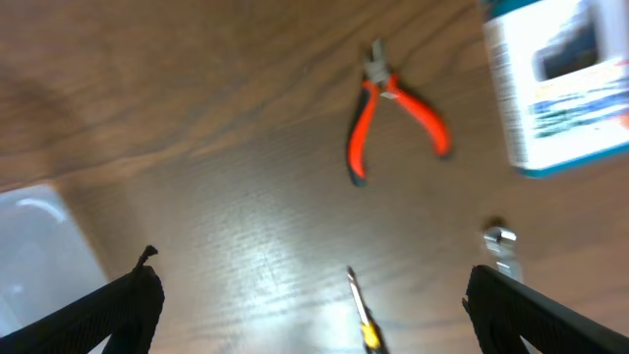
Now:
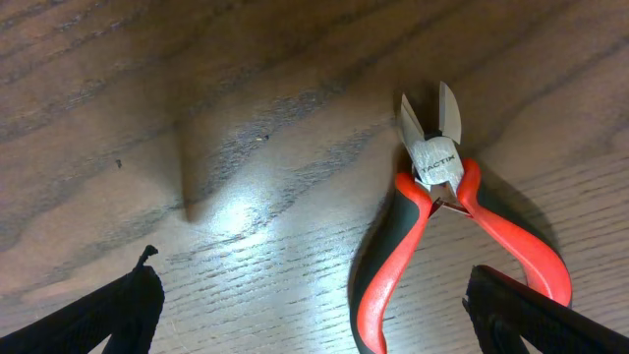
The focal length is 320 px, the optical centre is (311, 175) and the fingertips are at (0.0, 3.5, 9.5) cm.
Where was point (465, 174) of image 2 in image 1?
[391, 75]
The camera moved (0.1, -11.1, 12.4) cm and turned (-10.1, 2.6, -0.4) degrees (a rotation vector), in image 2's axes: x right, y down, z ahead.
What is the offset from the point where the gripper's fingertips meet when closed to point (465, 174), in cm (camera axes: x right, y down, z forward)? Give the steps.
Same point in image 1: (391, 75)
Lens distortion: small
With the camera's turn undone = (391, 75) rotated by (10.1, -2.6, 0.4) degrees = (382, 11)
Parallax in y = 11 − 174 = -163 px
Pixels from centre = 11 − 175 = -164 px
Depth = (focal length × move down − pixels from centre × move ahead) ÷ parallax = (320 × (-11.1) − (-164) × 12.4) ÷ (-163) = (-3552 − (-2033.6)) ÷ (-163) = -1518.4 ÷ (-163) = 9.3 cm
Right of the camera = (x − centre x) × depth ÷ focal length = (465 − 311) × 9.3 ÷ 320 = 4.5 cm
Down from the camera = (y − centre y) × depth ÷ focal length = (174 − 175) × 9.3 ÷ 320 = 0.0 cm
Offset = (right, down, depth) − fingertips = (4.5, 0.0, 9.3) − (0.0, 3.5, 9.5) = (4.5, -3.5, -0.2) cm
Between the fingers? no
